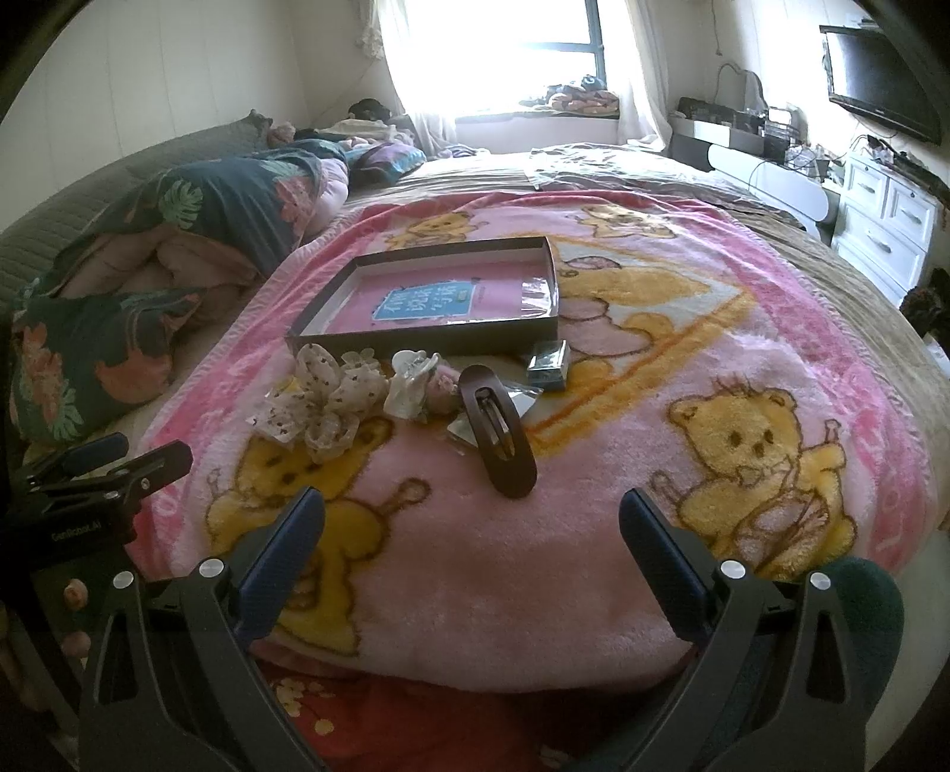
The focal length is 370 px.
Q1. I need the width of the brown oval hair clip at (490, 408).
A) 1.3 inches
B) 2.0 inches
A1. A) 1.3 inches

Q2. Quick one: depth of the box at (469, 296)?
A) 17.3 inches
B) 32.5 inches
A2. A) 17.3 inches

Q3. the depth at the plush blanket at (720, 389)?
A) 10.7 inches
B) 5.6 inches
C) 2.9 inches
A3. A) 10.7 inches

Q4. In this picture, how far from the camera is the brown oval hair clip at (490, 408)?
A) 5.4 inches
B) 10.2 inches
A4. B) 10.2 inches

